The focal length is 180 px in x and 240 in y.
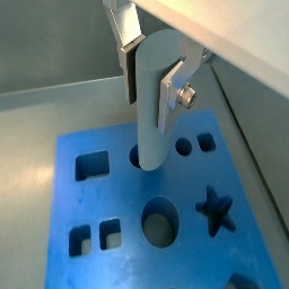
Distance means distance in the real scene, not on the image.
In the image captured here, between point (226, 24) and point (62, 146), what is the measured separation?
0.225 meters

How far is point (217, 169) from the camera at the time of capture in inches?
8.82

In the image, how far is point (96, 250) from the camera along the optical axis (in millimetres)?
184

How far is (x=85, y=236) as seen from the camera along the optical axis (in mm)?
215

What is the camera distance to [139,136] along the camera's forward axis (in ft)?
0.564

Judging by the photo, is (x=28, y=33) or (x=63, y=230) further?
(x=28, y=33)

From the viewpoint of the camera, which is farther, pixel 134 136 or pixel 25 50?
pixel 25 50

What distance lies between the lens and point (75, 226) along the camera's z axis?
0.194m

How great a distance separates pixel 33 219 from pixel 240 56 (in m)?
0.279

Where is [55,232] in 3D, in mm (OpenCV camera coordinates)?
(-93, 72, 191)

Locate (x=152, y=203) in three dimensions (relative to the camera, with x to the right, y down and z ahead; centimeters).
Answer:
(1.5, 5.5, 21.9)

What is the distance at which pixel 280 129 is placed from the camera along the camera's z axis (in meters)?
0.258

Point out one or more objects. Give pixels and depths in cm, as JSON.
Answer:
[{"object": "peg", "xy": [157, 96], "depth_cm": 13.2}]

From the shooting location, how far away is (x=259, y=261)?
180 millimetres

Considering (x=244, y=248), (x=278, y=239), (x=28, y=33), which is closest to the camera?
(x=244, y=248)

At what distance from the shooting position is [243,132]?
1.015 feet

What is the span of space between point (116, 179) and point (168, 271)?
9.5cm

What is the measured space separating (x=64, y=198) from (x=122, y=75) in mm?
231
